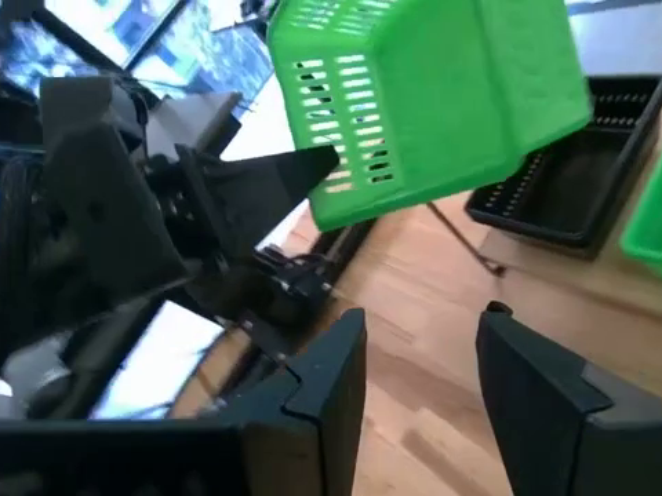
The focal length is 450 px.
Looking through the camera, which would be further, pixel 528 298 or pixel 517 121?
pixel 528 298

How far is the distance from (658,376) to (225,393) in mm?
530

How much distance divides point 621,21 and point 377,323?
199.0 centimetres

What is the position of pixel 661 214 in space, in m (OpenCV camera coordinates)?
(0.233, -0.024, 0.290)

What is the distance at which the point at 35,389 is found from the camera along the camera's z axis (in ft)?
2.98

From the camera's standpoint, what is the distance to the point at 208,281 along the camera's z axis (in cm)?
56.6

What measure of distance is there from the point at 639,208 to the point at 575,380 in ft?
0.90

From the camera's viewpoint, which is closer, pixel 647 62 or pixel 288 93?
pixel 288 93

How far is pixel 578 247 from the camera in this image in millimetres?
309

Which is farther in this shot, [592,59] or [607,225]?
[592,59]

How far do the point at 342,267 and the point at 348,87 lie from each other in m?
0.38

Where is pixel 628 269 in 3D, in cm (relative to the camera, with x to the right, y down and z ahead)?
(24.5, 1.8, 34.3)

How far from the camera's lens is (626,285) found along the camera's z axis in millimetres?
342

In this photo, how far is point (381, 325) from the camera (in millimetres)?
537

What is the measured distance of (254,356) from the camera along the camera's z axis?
0.66 meters

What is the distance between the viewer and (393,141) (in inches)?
11.16

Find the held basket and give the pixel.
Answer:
(415, 97)

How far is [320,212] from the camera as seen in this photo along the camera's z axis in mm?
262
